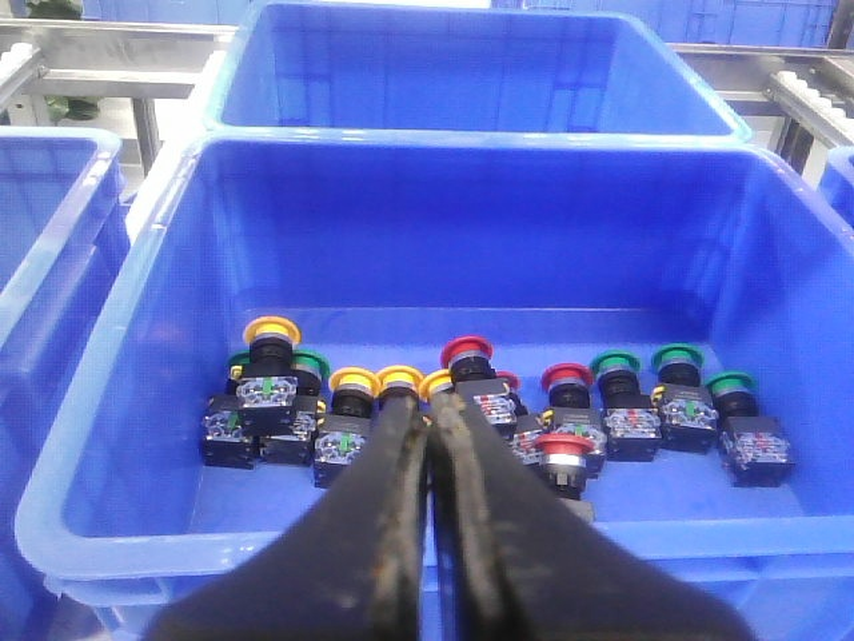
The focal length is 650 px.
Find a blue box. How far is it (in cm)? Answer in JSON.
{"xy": [322, 66], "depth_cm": 75.6}
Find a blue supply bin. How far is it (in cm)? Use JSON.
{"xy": [63, 250], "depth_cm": 36.4}
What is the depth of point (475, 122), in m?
0.803
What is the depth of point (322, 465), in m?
0.419
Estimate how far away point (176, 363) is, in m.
0.385
